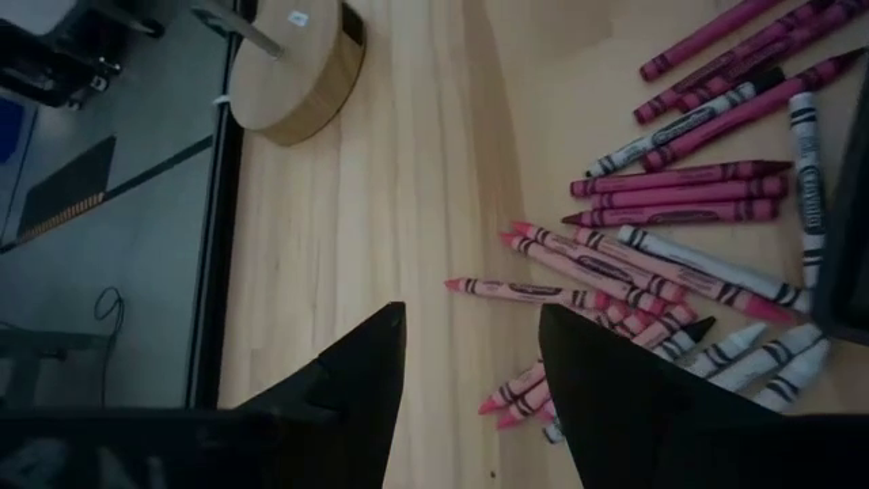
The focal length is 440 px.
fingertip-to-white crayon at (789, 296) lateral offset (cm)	13 to the right
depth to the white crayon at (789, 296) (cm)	17
